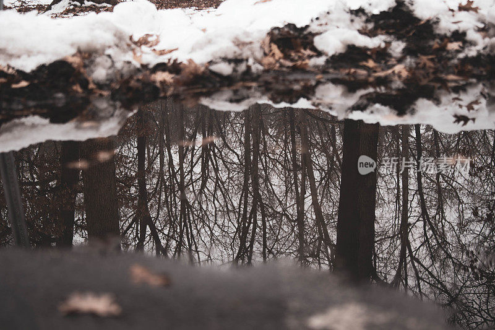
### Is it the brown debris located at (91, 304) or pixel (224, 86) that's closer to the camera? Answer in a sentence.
It looks like the brown debris located at (91, 304) is nearer.

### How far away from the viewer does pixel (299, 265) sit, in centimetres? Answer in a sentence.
I'd say 78 cm.

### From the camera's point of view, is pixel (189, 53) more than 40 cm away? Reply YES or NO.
YES

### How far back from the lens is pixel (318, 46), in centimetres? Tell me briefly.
Maybe 71 cm.

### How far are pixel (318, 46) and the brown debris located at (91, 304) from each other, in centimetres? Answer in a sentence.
I'd say 61 cm.

